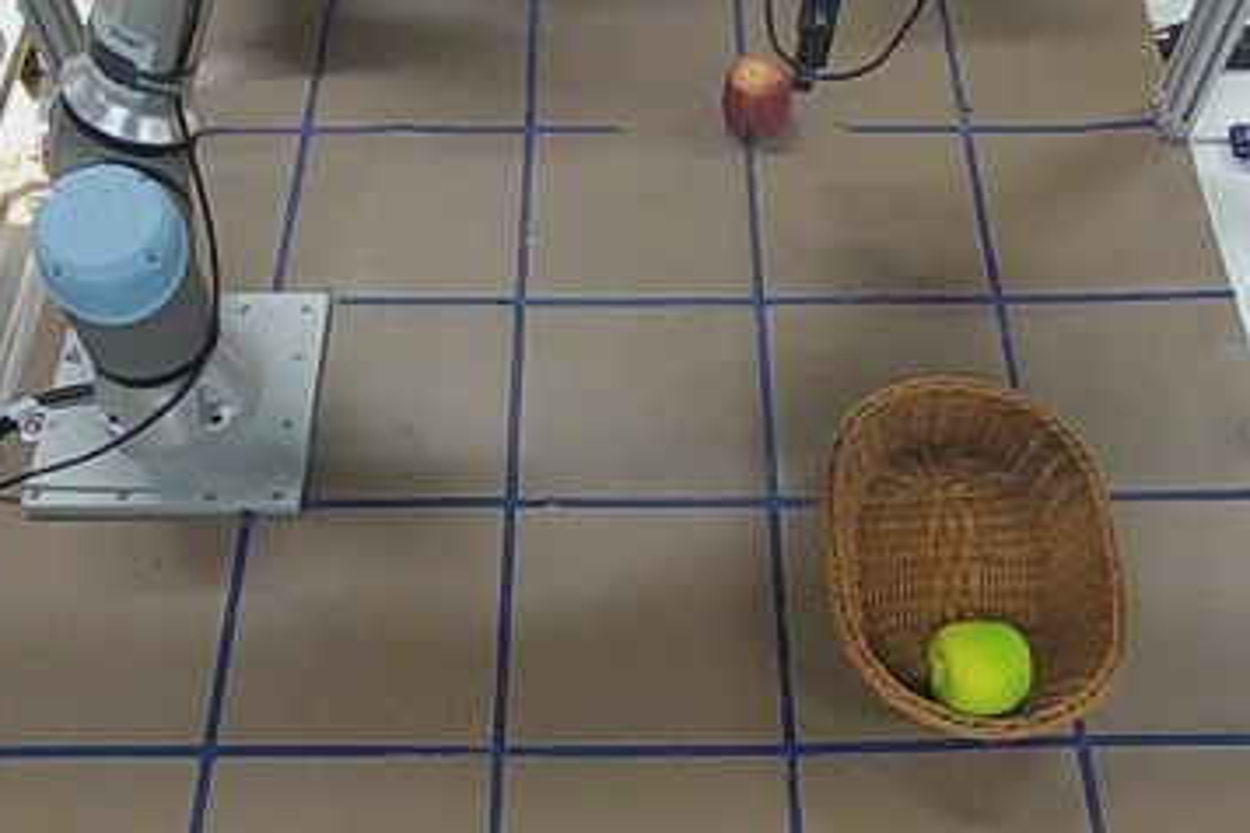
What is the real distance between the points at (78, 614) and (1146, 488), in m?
0.961
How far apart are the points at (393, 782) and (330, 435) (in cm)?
35.5
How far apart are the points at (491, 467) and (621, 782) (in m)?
0.332
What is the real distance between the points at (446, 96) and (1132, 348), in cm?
78.7
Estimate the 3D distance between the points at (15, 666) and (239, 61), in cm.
76.0
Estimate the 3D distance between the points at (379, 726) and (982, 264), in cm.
75.6
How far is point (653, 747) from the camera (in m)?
1.062
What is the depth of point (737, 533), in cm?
116.3
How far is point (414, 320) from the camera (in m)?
1.293
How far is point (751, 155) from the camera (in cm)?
139.9
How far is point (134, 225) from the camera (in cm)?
103.1
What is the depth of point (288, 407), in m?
1.222
